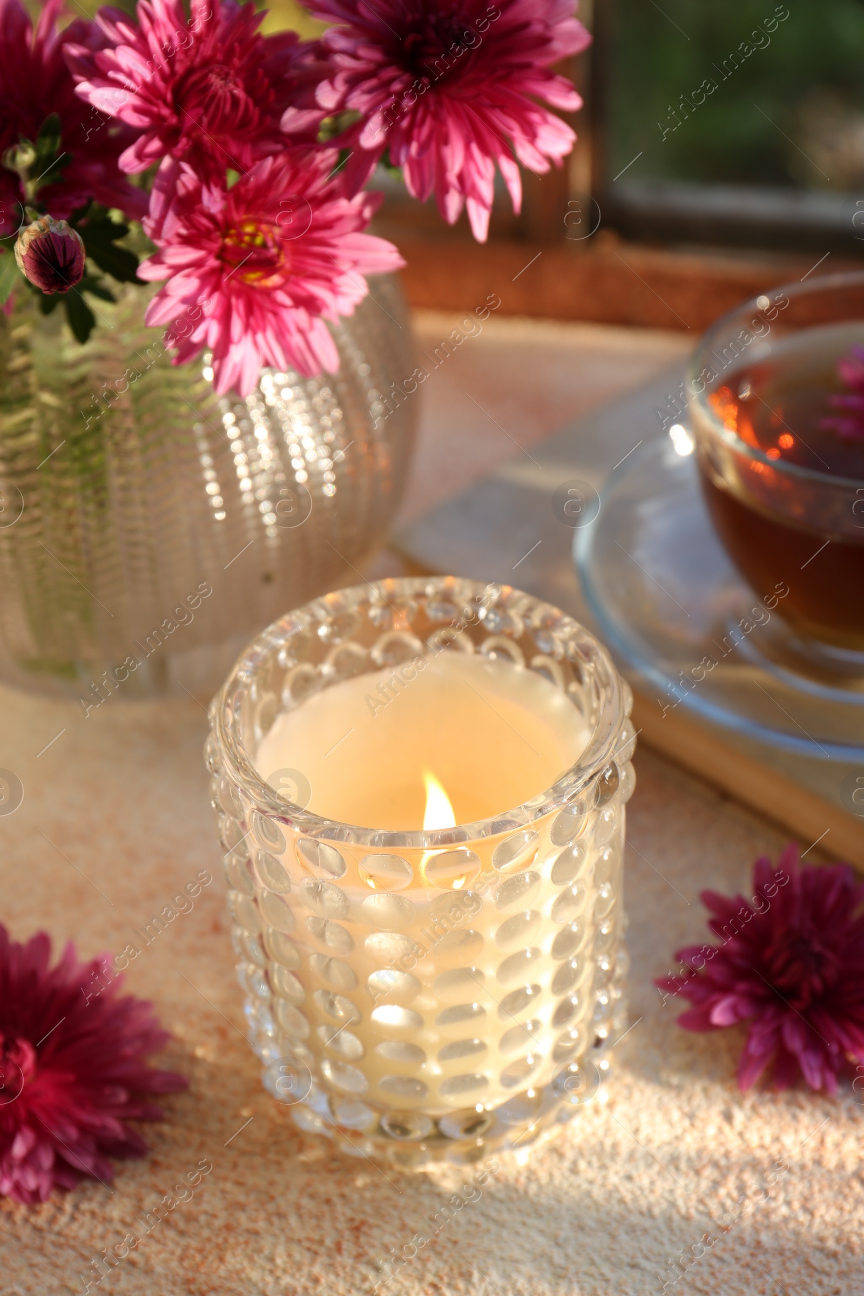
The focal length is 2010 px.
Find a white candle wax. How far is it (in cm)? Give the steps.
Pixel: (424, 935)
Edge pixels: (424, 1118), (432, 659)
Apparent span = sqrt((432 - 424)^2 + (1118 - 659)^2) = 459 px
True span ≈ 9.4 cm
Depth = focal length * true span / apparent span = 2010 * 9.4 / 459 = 41.2 cm
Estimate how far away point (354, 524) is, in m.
0.540
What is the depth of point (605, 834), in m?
0.409
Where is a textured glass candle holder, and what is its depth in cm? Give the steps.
Pixel: (429, 914)
Edge pixels: (408, 582), (444, 1158)
Apparent span = sqrt((444 - 408)^2 + (1158 - 582)^2) = 577 px
True span ≈ 11.8 cm
Depth = focal length * true span / apparent span = 2010 * 11.8 / 577 = 41.1 cm
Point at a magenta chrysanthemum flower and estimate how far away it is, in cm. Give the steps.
Pixel: (263, 266)
Edge pixels: (173, 331), (367, 193)
Apparent span = sqrt((367 - 173)^2 + (331 - 193)^2) = 238 px
True span ≈ 4.8 cm
Depth = focal length * true span / apparent span = 2010 * 4.8 / 238 = 40.5 cm
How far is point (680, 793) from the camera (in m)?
0.526
